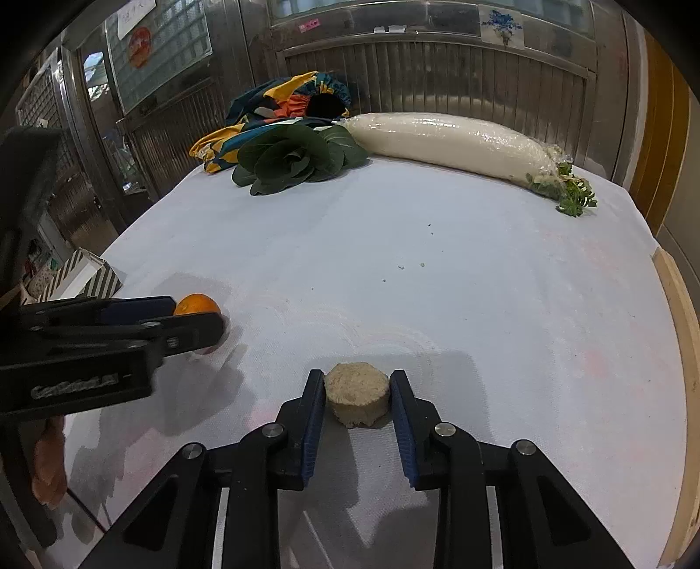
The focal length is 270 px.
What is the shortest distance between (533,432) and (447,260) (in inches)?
4.95

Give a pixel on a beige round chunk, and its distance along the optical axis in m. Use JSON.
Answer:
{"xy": [358, 394], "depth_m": 0.108}

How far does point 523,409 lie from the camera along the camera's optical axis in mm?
109

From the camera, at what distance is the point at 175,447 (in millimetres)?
114

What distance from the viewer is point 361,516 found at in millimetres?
90

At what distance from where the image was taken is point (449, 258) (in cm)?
18.1

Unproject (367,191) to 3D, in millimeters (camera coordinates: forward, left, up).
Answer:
(258, -16, 123)

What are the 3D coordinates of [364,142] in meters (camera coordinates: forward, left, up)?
(0.308, -0.016, 0.223)

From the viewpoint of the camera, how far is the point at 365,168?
0.985 ft

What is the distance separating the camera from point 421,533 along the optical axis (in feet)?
0.27

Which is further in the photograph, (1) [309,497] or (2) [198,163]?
(2) [198,163]

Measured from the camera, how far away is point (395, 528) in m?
0.09

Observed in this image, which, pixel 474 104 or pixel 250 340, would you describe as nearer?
pixel 250 340

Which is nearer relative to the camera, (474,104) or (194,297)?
(194,297)

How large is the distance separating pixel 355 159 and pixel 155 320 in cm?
28.5

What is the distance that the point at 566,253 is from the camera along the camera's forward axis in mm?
174

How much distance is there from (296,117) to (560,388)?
20.24 inches

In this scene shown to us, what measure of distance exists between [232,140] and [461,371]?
479 millimetres
